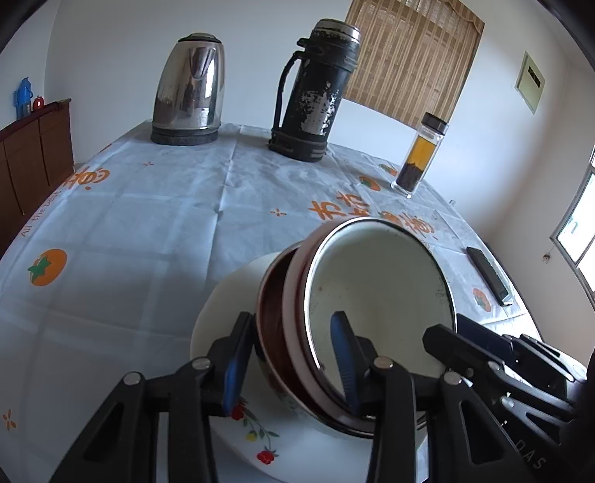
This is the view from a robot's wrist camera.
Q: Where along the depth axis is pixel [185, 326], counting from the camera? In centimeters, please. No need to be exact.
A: 16cm.
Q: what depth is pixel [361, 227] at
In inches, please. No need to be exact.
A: 5in.
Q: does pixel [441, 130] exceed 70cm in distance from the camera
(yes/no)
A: No.
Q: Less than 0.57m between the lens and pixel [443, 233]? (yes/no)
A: Yes.
